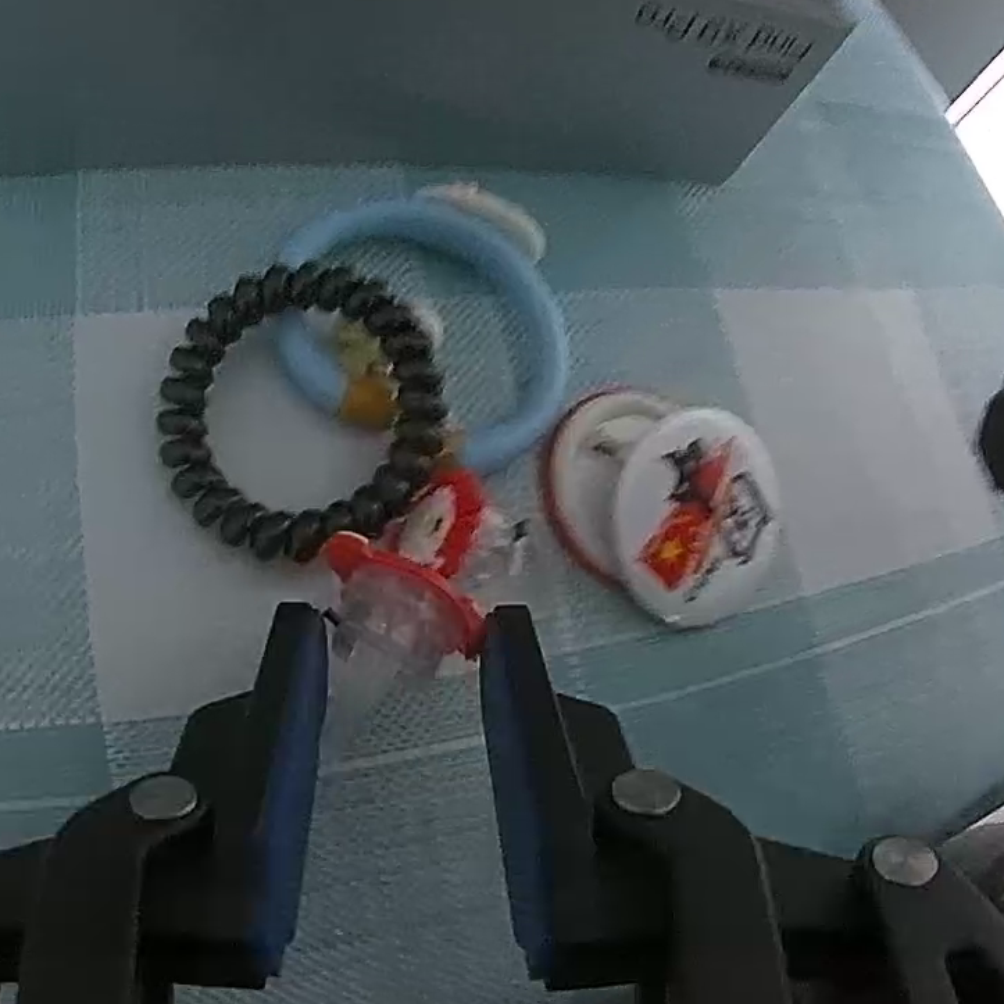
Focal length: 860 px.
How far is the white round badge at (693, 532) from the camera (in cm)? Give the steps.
Real size ≈ 4.2 cm
Endpoints: (693, 408), (693, 625)
Size in pixels = 625 − 408 = 217 px
Depth = focal length × real size / size in pixels = 860 × 4.2 / 217 = 16.6 cm
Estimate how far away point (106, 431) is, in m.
0.146
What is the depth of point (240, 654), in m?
0.137
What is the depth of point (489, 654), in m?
0.112
